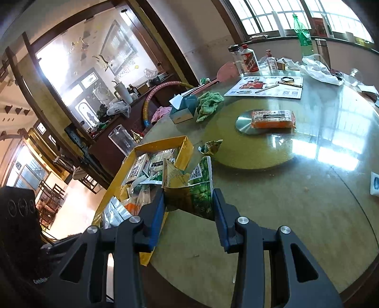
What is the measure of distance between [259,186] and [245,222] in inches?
8.81

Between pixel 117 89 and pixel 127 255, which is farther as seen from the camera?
pixel 117 89

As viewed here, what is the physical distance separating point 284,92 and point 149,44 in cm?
171.2

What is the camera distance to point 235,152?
13.26 inches

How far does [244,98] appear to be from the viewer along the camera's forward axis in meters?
0.48

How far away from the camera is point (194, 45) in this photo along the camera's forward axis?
1.56m

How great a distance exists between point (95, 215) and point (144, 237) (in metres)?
0.38

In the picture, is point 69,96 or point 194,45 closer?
point 194,45

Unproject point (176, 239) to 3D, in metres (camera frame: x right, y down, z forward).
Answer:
(-0.025, 0.174, 0.271)

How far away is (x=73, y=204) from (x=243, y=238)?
386.2 cm

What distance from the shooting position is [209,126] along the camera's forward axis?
0.46m

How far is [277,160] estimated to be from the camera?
10.33 inches

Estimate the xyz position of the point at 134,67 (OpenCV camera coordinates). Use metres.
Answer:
(-0.619, -1.016, 1.364)

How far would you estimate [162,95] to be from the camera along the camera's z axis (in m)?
1.54

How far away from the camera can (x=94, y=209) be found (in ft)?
6.22

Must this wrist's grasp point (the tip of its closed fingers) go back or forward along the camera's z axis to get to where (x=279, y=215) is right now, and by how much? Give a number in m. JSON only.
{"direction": "forward", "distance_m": 0.078}

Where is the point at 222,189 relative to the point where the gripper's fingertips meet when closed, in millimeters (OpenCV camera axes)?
(73, 36, 179)

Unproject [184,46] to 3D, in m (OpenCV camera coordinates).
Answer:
(-0.048, -1.553, 1.630)

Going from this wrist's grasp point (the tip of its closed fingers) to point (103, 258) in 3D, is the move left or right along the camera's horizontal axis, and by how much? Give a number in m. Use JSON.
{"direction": "left", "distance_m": 0.046}

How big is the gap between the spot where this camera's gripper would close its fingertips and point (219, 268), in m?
0.18

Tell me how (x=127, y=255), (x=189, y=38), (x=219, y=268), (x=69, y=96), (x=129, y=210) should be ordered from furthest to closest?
(x=69, y=96) > (x=189, y=38) > (x=129, y=210) > (x=219, y=268) > (x=127, y=255)

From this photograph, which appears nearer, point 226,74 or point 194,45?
point 226,74

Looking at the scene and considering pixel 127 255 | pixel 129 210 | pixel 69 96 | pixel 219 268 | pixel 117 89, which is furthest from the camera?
pixel 69 96

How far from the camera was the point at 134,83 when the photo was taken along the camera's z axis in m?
1.42

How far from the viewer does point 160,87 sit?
1.45 meters

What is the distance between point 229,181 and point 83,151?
138.0 centimetres

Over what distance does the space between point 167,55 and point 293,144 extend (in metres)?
1.80
